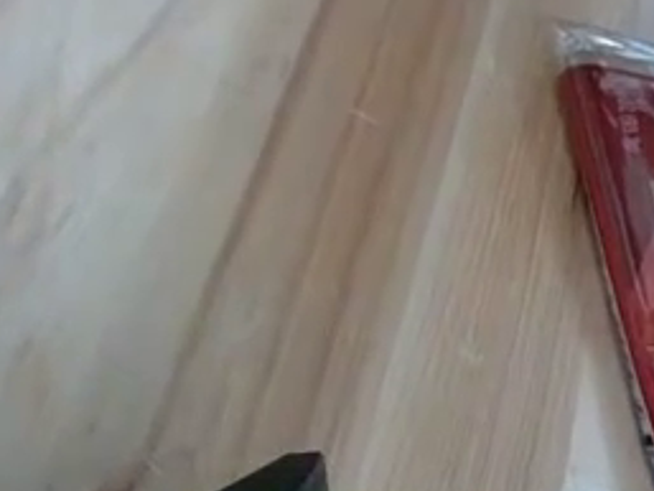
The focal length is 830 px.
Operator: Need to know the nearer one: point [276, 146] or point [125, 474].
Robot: point [125, 474]
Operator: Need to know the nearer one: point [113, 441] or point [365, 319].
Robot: point [113, 441]
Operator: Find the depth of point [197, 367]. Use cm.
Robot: approx. 12.1 centimetres
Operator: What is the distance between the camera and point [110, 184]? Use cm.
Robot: approx. 12.4 centimetres
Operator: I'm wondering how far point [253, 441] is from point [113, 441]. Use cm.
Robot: approx. 2.0 centimetres
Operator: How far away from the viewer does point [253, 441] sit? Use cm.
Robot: approx. 12.1 centimetres
